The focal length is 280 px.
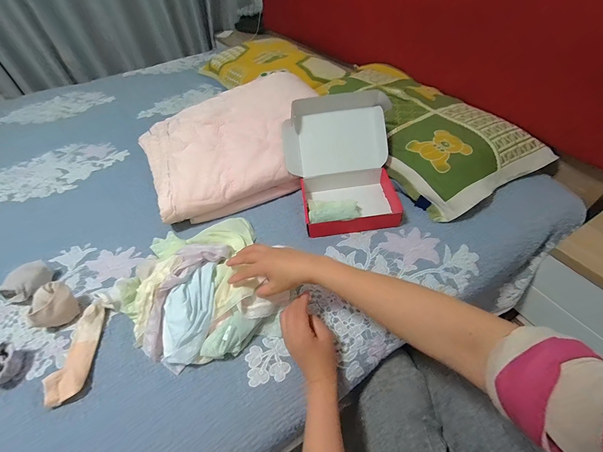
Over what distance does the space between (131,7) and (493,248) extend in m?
1.879

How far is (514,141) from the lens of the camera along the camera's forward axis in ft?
2.219

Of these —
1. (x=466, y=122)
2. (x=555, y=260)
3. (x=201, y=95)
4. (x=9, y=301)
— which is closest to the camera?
(x=9, y=301)

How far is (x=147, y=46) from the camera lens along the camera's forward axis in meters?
1.547

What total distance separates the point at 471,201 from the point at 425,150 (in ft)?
0.487

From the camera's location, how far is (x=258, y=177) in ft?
2.139

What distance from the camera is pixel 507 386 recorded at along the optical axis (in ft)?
0.839

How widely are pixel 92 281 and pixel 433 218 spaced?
72.8cm

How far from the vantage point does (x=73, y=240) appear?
0.635m

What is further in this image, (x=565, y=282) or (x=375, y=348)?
(x=565, y=282)

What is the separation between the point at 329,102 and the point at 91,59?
1507mm

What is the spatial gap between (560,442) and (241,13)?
6.958 feet

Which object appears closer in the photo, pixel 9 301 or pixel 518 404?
pixel 518 404

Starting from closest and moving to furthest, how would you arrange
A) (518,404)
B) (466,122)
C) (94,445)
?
(518,404)
(94,445)
(466,122)

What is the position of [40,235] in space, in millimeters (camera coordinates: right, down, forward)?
(-604, 21, 647)

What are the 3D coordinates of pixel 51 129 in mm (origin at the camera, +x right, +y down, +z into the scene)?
(-854, -330, 954)

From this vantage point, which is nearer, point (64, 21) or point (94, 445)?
point (94, 445)

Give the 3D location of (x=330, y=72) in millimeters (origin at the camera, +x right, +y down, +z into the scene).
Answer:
(106, -562, 1020)

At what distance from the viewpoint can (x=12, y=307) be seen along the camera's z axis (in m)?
0.518

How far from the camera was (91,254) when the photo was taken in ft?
1.988

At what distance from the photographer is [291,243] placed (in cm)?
60.6

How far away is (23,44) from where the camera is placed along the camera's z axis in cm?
122.5

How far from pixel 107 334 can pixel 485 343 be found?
564mm
